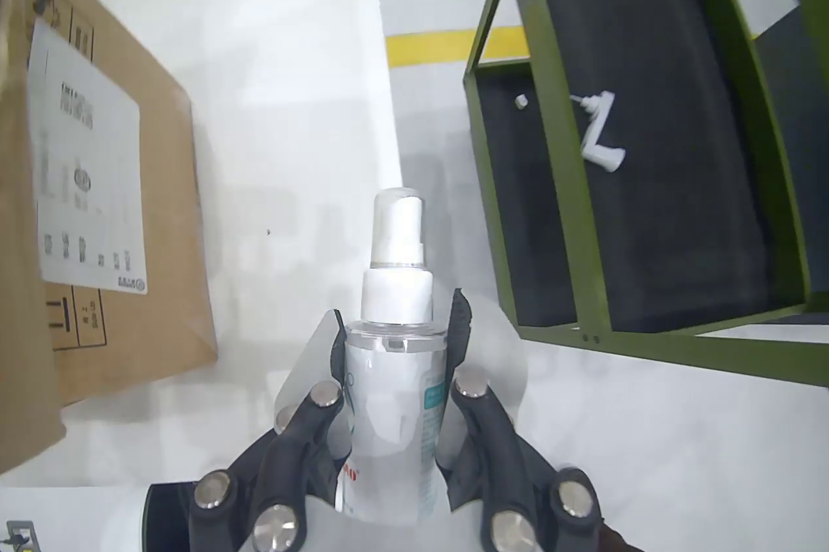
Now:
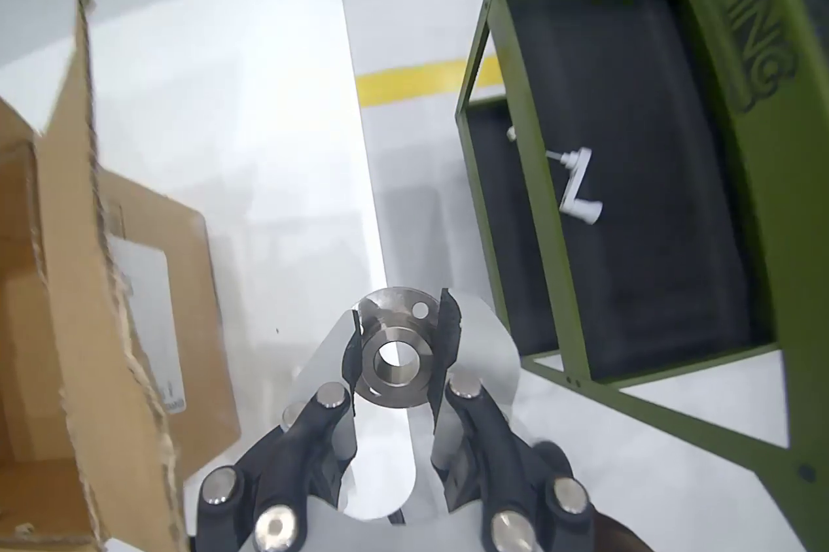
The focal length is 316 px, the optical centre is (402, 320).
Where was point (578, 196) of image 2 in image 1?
[599, 142]
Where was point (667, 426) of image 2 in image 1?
[715, 359]
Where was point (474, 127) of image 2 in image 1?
[482, 90]
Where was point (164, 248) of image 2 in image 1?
[138, 101]
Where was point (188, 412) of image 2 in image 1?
[150, 300]
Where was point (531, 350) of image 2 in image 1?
[538, 324]
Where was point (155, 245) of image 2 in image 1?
[127, 90]
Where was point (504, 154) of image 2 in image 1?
[512, 122]
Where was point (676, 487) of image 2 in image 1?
[675, 478]
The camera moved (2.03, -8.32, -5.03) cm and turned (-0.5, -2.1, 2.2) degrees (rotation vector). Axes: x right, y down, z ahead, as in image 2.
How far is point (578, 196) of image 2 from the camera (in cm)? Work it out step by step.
Same point in image 1: (599, 142)
Lens distortion: too large to triangulate
Depth ≈ 47.6 cm
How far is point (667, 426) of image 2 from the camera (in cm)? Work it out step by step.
Same point in image 1: (715, 359)
Lens distortion: too large to triangulate
Depth ≈ 29.2 cm
